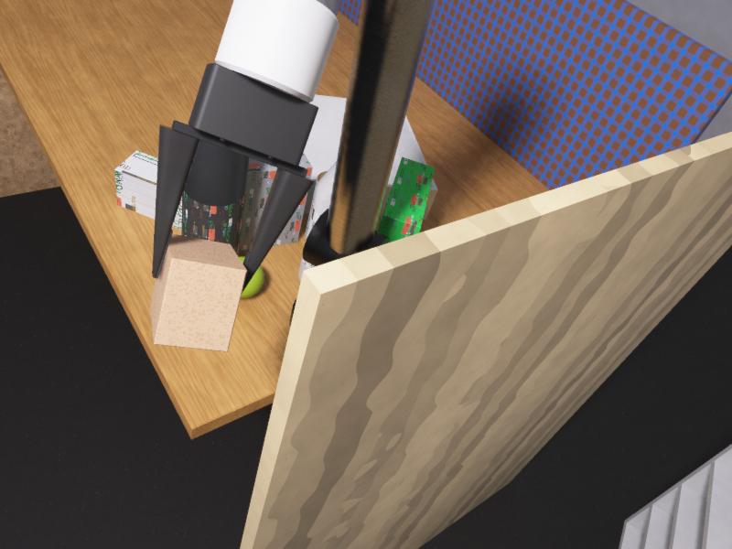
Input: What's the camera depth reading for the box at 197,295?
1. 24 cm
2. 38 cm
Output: 2. 38 cm
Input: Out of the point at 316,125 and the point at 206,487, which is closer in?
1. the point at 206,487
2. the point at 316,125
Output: 2. the point at 316,125
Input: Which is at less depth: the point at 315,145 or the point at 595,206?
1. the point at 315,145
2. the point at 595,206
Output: 2. the point at 595,206
